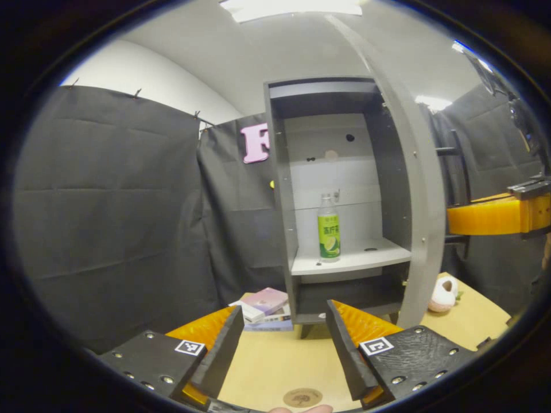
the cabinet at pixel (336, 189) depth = 74.0 cm
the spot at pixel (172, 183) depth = 102.0 cm
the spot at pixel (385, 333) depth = 7.3 cm
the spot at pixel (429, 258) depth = 31.4 cm
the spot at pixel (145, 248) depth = 77.8 cm
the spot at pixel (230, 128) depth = 128.4 cm
